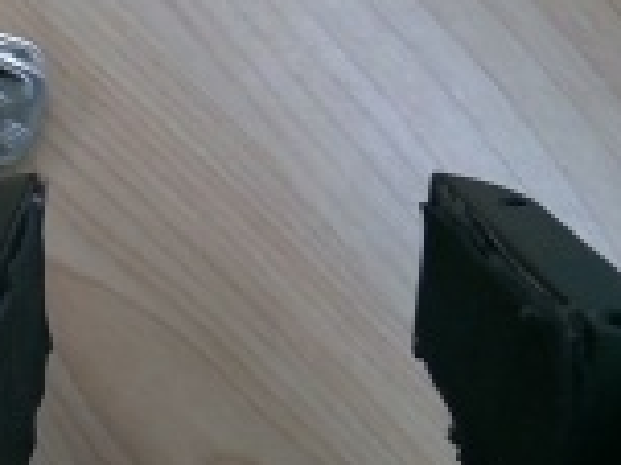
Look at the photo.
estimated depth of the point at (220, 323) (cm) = 17.8
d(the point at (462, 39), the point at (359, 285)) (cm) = 5.3
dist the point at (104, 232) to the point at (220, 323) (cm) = 2.9
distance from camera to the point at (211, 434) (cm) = 17.8
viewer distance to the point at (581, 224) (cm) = 18.8
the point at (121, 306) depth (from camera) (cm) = 17.5
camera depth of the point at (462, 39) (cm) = 18.4
